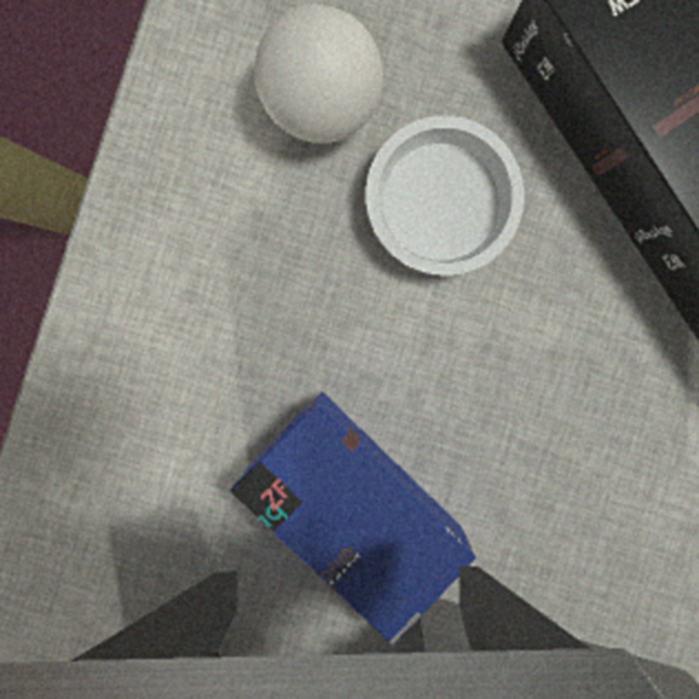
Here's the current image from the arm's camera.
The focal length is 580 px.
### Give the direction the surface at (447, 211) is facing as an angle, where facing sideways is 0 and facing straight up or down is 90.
90°

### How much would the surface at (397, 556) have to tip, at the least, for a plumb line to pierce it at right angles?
0°

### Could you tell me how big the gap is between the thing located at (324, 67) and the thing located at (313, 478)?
0.09 m

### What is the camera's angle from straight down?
4°

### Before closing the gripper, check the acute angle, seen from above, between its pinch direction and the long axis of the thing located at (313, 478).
45°

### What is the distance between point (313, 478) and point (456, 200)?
0.11 m

